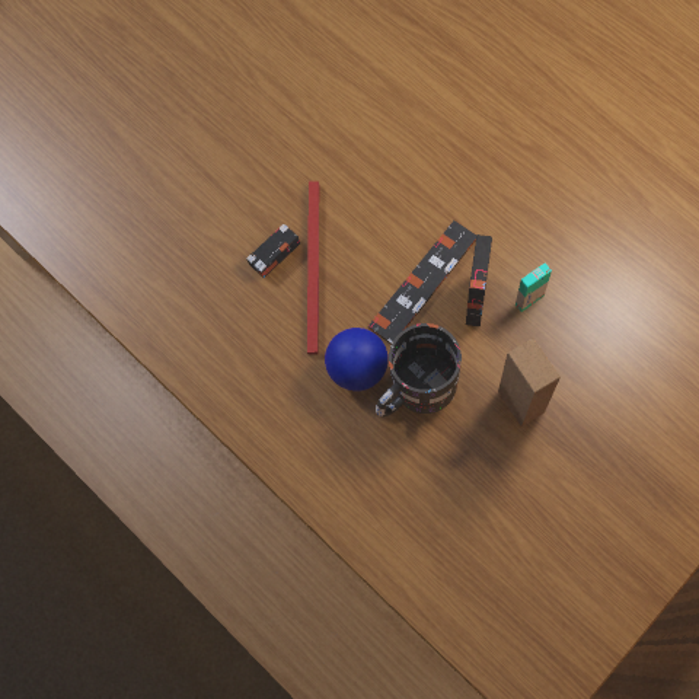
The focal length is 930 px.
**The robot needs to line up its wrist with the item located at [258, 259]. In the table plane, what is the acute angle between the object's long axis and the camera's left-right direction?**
About 46 degrees.

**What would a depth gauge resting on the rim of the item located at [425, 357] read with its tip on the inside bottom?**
About 8.7 cm.

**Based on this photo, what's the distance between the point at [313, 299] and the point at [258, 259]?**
About 7.5 cm.

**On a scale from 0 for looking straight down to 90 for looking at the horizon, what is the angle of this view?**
About 19 degrees.

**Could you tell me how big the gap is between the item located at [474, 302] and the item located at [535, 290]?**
About 3.5 cm.

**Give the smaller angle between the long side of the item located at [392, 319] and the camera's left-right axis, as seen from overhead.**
About 52 degrees.

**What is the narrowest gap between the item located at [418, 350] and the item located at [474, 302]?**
About 4.4 cm.

